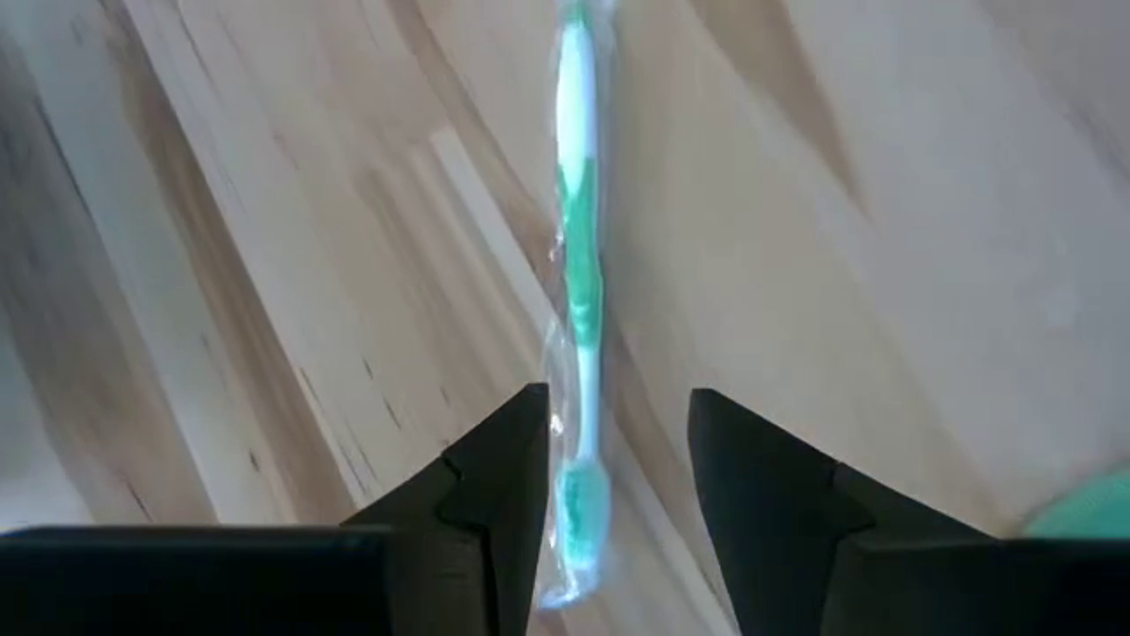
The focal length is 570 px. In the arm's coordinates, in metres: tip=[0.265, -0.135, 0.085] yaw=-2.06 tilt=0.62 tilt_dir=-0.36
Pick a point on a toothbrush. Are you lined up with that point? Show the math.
Toothbrush: at (583, 488)
Going straight down, the gripper lands at: (623, 444)
Offset right in the picture ≈ -0.012 m
Offset up in the picture ≈ -0.013 m
Picture right, in the arm's axes = (cos(yaw), sin(yaw)) = (cos(-2.06), sin(-2.06)) = (-0.470, -0.883)
Picture up, in the arm's axes = (-sin(yaw), cos(yaw)) = (0.883, -0.470)
Move = offset right × picture right + offset up × picture up = -0.012 × (-0.470, -0.883) + (-0.013) × (0.883, -0.470) = (-0.006, 0.017) m
Target = tip + move = (0.265, -0.135) + (-0.006, 0.017) = (0.259, -0.118) m
Distance to move = √((-0.006)² + 0.017²) = 0.018 m
Lined up (within 0.02 m)? 0.018 < 0.02, so yes
